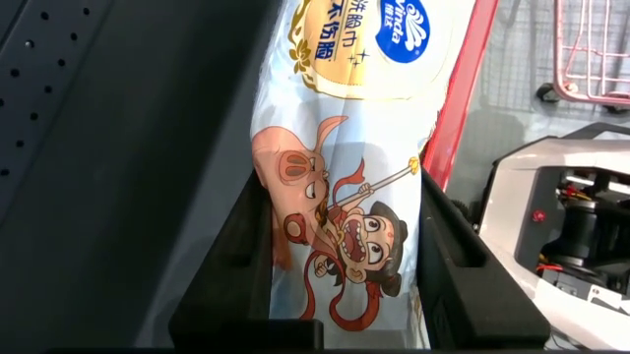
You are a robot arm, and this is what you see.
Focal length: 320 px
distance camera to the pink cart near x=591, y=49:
101.1 centimeters
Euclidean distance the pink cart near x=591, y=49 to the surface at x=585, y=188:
51.0 centimeters
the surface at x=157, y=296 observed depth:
23.1 centimeters
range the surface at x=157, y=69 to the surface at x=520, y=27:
132.2 centimeters
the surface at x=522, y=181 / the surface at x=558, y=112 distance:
44.4 centimeters
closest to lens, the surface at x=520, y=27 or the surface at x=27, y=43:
The surface at x=27, y=43
